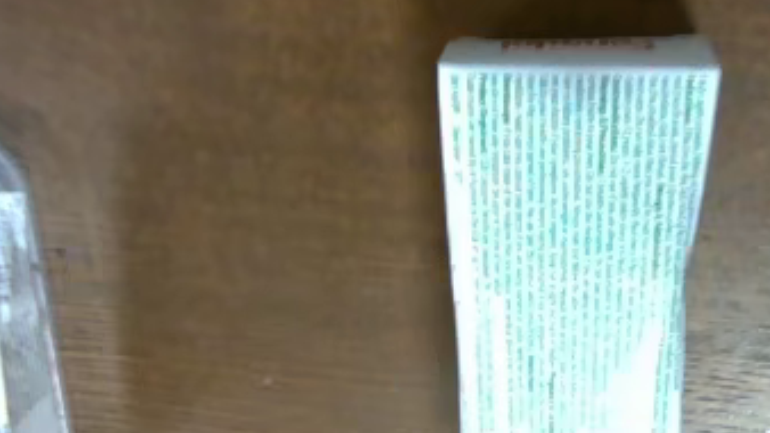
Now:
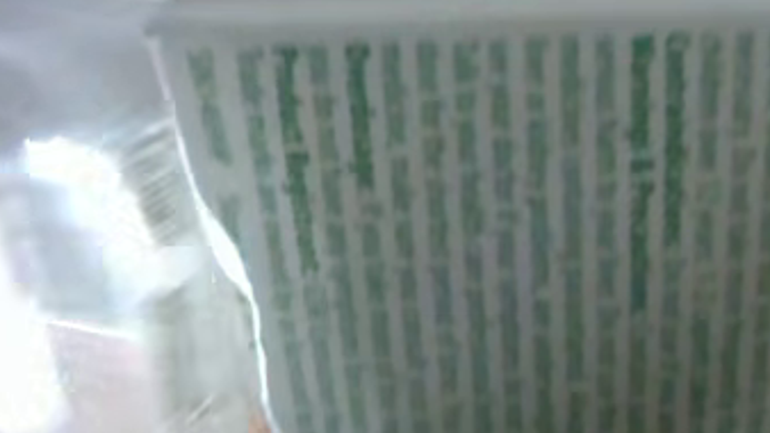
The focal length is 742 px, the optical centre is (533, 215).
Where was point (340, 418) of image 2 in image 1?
moved
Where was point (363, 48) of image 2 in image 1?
moved
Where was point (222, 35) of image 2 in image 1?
moved
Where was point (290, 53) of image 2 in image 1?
moved
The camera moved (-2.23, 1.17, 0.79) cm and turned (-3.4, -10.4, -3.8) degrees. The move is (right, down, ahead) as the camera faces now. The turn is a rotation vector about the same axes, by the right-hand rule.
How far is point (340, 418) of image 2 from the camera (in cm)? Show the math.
Same point in image 1: it moved, so can't triangulate
Estimated depth ≈ 6.1 cm
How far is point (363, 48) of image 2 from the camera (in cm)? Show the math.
Same point in image 1: it moved, so can't triangulate
Estimated depth ≈ 4.7 cm
